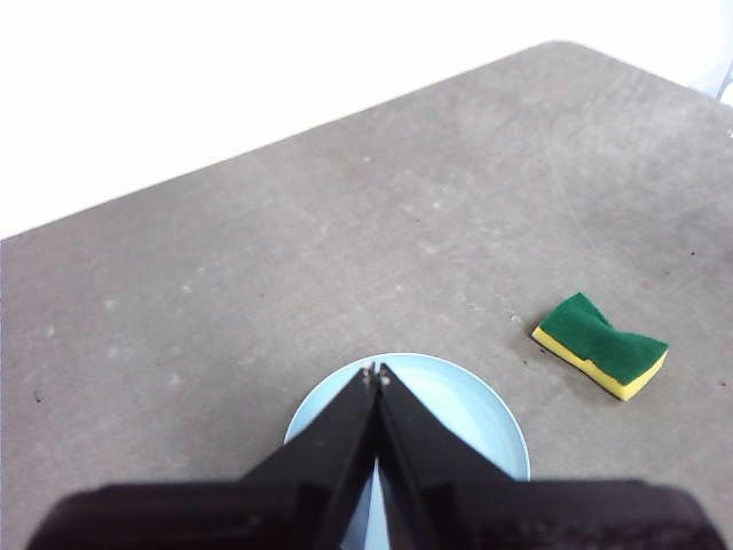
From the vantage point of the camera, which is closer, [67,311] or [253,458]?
[253,458]

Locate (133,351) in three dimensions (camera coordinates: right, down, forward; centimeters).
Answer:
(-25.2, 7.8, 54.4)

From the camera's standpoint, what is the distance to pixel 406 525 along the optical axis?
8.6 cm

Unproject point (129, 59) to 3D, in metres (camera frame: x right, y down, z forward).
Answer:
(-0.297, -0.263, 0.634)

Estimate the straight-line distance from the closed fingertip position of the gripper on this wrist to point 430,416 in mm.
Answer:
34

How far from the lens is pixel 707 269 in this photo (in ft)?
1.998

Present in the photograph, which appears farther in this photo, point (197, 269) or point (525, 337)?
point (197, 269)

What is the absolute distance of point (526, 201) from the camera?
2.336 ft

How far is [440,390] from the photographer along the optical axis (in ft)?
1.619

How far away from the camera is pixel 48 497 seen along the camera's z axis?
0.436m

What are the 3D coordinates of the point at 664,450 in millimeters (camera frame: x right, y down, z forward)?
(252, 153, 455)

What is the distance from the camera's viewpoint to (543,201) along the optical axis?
711 mm

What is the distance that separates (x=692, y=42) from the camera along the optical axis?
1.306 meters

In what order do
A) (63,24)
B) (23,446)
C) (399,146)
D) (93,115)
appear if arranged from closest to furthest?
(23,446) → (63,24) → (93,115) → (399,146)

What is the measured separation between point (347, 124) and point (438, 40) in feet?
0.736

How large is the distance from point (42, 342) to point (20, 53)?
31.5 cm

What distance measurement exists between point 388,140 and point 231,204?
0.272m

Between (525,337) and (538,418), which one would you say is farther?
(525,337)

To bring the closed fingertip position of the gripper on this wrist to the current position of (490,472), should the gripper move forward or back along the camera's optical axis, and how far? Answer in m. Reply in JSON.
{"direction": "back", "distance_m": 0.053}

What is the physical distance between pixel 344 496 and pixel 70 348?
563 mm

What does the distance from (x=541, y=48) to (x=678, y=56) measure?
49.9 centimetres

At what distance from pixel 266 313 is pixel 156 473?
7.60 inches

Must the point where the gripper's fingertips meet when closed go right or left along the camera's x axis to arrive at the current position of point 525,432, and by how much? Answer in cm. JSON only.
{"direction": "right", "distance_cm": 13.5}

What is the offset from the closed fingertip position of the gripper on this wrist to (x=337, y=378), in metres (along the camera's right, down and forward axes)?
(-0.036, 0.069, 0.354)

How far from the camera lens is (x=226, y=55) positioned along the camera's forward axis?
0.701 meters

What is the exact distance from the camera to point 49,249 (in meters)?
0.659

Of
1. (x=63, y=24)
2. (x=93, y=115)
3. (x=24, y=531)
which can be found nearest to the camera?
(x=24, y=531)
